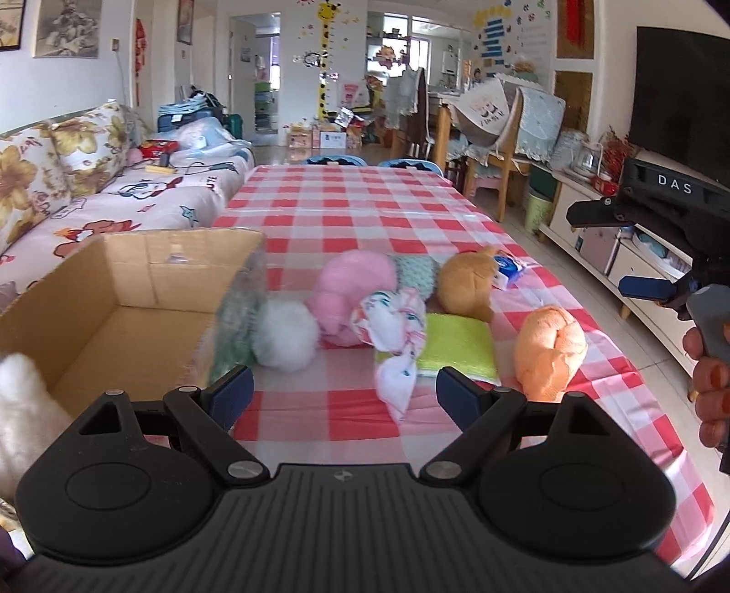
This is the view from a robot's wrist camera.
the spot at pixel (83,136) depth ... 91.3 centimeters
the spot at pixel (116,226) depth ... 82.8 centimeters
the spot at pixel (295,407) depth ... 26.0 centimeters
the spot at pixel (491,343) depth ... 30.8 centimeters
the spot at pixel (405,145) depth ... 236.2 centimeters
